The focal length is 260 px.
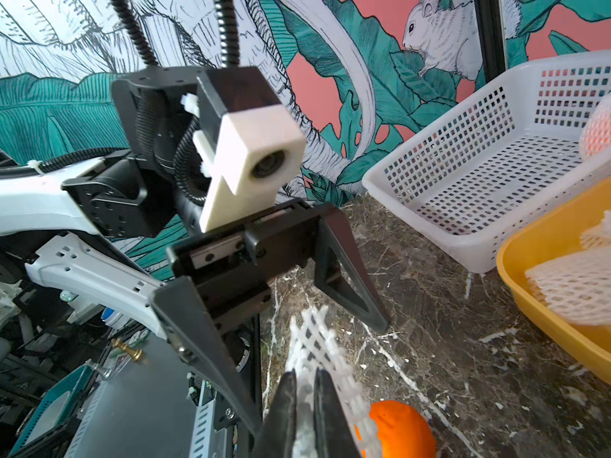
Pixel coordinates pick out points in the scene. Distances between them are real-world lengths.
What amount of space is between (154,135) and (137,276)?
287 millimetres

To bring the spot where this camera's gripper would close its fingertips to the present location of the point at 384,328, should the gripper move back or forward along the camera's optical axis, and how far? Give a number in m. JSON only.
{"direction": "forward", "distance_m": 0.060}

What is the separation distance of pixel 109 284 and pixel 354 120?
564 mm

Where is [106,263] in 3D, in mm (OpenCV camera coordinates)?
(-280, 45, 355)

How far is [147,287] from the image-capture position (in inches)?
14.50

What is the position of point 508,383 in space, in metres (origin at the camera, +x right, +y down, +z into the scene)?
(0.204, 0.145, 0.256)

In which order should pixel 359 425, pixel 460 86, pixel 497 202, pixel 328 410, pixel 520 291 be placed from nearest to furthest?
pixel 328 410
pixel 359 425
pixel 520 291
pixel 497 202
pixel 460 86

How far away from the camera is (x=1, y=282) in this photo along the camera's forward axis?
30.5 centimetres

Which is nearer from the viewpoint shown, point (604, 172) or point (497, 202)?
point (604, 172)

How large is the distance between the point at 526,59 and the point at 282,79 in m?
0.519

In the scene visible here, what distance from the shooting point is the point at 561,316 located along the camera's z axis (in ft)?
0.717

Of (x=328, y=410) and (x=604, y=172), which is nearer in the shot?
(x=328, y=410)

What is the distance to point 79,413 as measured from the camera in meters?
0.609

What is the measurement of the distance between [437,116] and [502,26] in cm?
19.3

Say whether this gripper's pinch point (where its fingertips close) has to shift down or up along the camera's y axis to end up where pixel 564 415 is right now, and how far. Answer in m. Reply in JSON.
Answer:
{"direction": "down", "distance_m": 0.099}

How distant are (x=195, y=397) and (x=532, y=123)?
0.759 meters

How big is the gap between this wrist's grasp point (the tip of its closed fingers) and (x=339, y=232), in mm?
94

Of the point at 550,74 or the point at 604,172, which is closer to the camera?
the point at 604,172

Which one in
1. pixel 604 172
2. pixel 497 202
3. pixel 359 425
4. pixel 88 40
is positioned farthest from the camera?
pixel 88 40

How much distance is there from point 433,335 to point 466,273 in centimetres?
9.9

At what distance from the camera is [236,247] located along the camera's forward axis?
16.2cm

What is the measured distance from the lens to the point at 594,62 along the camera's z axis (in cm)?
37.2

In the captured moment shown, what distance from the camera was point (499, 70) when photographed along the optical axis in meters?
0.606

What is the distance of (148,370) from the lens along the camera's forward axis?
0.586m

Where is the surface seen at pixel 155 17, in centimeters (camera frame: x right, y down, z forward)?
(-28.9, -37.8, 49.7)

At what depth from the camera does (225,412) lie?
386 millimetres

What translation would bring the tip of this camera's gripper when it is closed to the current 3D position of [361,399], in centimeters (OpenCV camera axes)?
(2.5, 1.7, 1.8)
